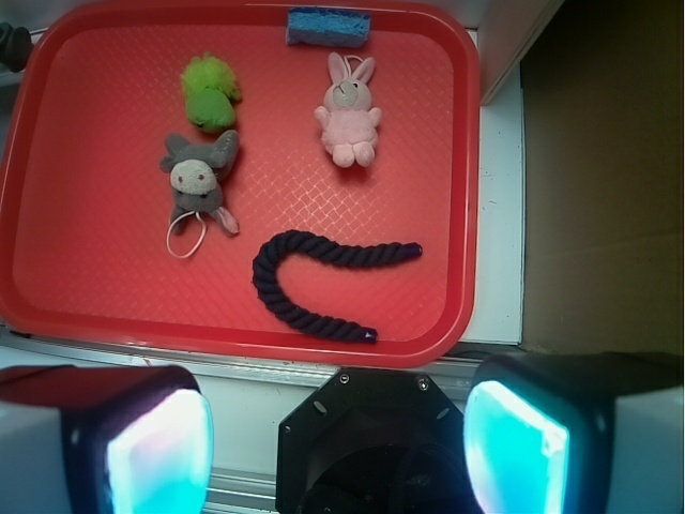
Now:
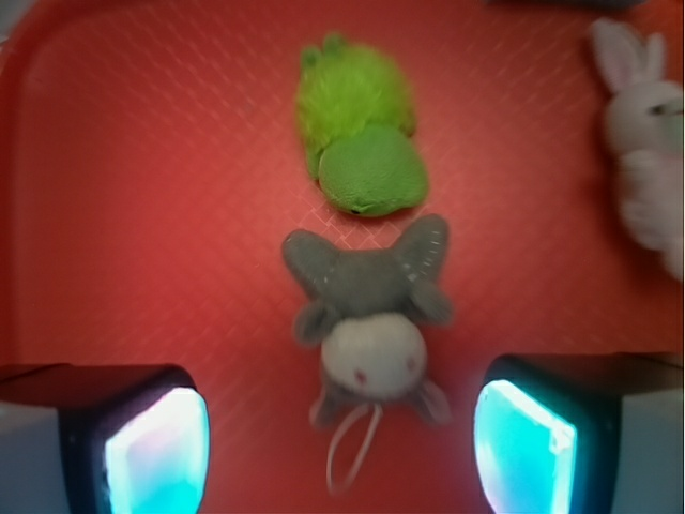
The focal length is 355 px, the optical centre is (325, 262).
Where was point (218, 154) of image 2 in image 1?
[148, 103]
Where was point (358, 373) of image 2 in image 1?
[179, 177]
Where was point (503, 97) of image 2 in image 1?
[286, 89]
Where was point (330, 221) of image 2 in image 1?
[196, 138]
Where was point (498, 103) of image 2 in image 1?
[283, 91]
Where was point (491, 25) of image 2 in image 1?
[286, 55]
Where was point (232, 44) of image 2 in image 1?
[164, 53]
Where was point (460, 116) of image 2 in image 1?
[264, 95]
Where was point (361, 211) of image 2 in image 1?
[200, 125]
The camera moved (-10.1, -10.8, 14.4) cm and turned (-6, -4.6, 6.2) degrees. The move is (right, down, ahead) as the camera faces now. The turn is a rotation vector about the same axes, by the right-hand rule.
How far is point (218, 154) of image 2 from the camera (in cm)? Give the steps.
Match in image 1: (148, 103)
Lens distortion: too large to triangulate
Depth ≈ 15.6 cm
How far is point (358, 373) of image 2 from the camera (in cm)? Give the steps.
Match in image 1: (179, 177)
Lens distortion: small
With the camera's turn undone = (179, 177) rotated by (6, 4.6, -6.2) degrees = (197, 155)
Disparity in y = 155 − 373 = -218 px
Pixels from centre = 155 − 262 = -107 px
Depth = (focal length × move down − pixels from centre × move ahead) ÷ disparity = (355 × (-10.8) − (-107) × 14.4) ÷ (-218) = (-3834 − (-1540.8)) ÷ (-218) = -2293.2 ÷ (-218) = 10.5 cm
